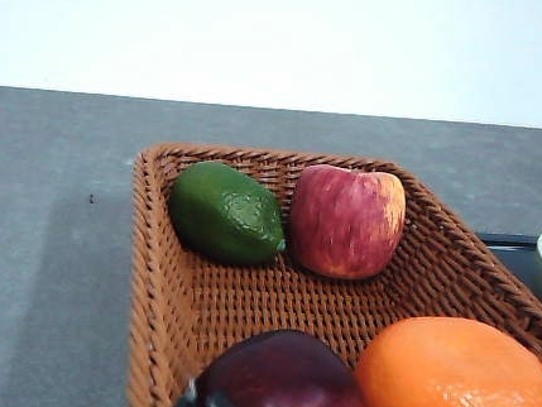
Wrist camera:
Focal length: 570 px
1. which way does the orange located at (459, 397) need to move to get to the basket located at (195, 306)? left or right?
left
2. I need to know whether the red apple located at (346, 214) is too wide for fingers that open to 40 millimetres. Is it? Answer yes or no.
yes
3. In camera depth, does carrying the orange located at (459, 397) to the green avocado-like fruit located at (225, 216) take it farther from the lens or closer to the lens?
farther
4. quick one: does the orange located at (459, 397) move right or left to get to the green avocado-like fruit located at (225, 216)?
left
